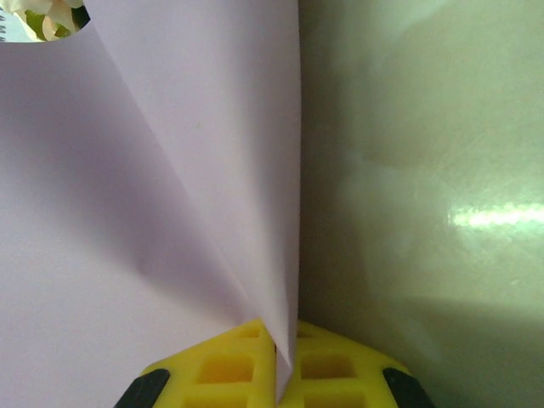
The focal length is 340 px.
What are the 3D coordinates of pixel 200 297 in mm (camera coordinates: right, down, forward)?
(-26, 32, 119)

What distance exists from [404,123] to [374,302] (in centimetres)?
3.9

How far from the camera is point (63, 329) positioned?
13.9 cm

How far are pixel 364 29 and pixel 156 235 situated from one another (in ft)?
0.326

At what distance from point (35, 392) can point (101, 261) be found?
0.068 meters

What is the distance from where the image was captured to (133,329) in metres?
0.130

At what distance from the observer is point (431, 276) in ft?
0.207

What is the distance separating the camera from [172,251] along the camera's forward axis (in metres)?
0.125

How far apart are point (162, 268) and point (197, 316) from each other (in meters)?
0.022

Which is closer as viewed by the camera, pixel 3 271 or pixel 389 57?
pixel 389 57

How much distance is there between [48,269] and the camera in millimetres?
137

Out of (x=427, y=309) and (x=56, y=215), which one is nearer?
(x=427, y=309)

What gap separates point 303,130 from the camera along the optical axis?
0.280 feet

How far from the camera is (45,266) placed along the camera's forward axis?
13.7cm

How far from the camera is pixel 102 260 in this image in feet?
0.433

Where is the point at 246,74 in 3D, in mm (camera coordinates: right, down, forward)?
(-6, -29, 73)
